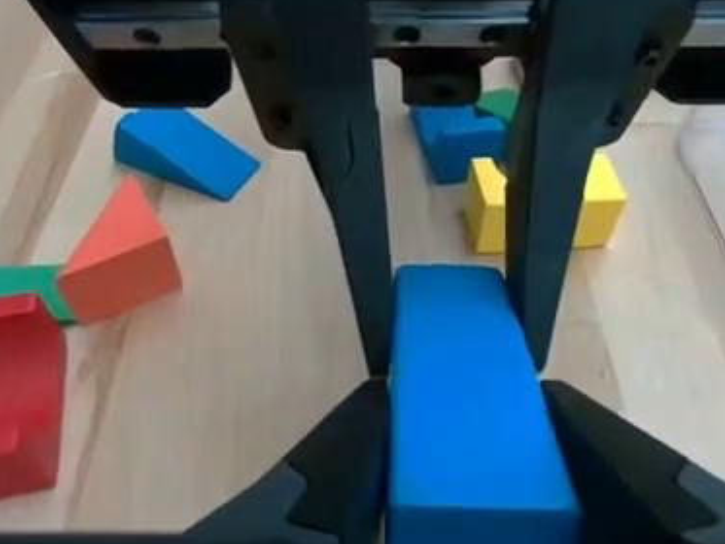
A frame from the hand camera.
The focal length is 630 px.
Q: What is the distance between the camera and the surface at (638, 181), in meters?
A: roughly 0.302 m
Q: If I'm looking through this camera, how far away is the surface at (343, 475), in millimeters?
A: roughly 71 mm
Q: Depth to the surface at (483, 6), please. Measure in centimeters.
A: roughly 13.2 cm
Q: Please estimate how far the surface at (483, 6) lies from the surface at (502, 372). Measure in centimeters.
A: roughly 7.8 cm
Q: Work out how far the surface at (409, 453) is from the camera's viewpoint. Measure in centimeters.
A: roughly 8.3 cm
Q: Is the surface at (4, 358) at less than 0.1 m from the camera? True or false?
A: false
